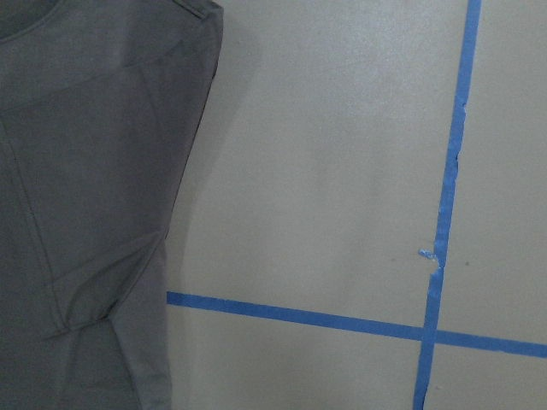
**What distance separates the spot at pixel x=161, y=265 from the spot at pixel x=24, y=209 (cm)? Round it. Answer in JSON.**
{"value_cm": 11}

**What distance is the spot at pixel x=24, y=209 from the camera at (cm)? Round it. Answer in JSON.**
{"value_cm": 30}

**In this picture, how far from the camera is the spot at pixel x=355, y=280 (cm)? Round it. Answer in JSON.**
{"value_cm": 30}

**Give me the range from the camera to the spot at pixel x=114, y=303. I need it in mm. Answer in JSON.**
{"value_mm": 292}

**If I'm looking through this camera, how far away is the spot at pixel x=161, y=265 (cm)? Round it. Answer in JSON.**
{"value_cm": 30}

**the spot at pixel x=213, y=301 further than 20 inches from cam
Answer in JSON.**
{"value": false}

